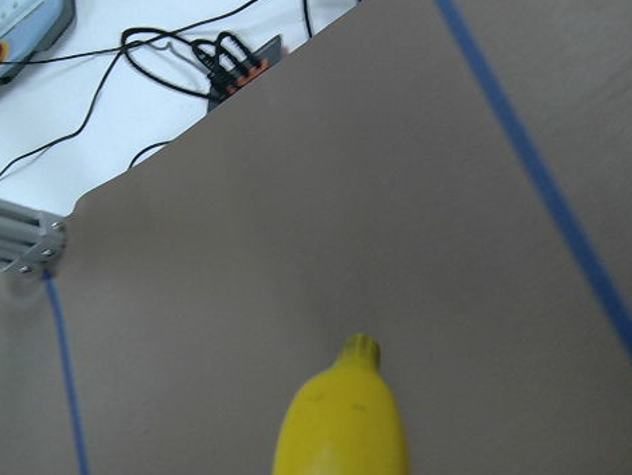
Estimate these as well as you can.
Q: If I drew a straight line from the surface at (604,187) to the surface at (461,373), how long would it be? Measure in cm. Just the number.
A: 12
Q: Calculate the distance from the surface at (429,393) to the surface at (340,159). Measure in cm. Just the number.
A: 16
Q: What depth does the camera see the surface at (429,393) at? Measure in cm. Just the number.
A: 35
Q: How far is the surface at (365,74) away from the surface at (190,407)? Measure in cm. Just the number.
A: 26
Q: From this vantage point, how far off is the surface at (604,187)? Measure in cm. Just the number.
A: 33
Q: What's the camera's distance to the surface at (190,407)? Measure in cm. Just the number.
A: 43
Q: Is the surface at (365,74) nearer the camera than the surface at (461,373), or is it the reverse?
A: surface at (461,373)
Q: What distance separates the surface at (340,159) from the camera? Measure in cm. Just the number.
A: 42
